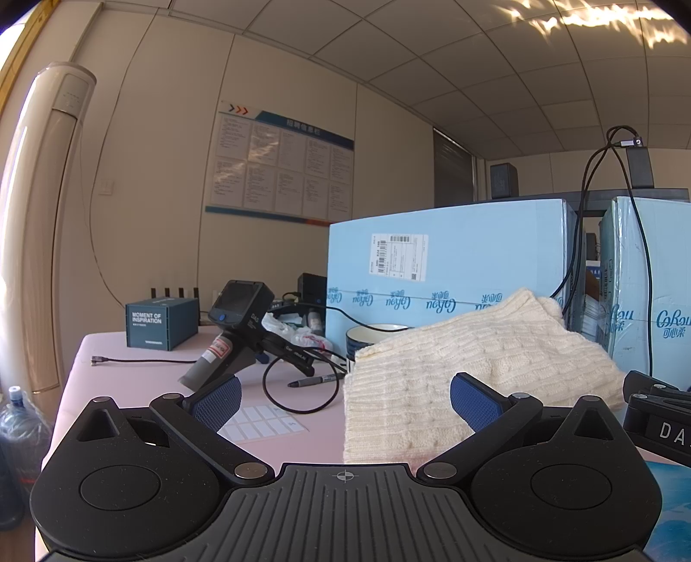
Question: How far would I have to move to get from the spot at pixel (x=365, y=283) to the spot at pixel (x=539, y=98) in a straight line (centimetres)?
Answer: around 303.9 centimetres

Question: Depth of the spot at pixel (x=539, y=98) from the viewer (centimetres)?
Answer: around 222.5 centimetres

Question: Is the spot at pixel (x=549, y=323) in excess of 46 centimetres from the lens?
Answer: nope

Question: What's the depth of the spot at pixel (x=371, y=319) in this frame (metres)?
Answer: around 0.610 metres

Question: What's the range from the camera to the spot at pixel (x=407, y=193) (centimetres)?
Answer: around 299.2 centimetres

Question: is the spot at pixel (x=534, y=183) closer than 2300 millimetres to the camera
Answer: nope

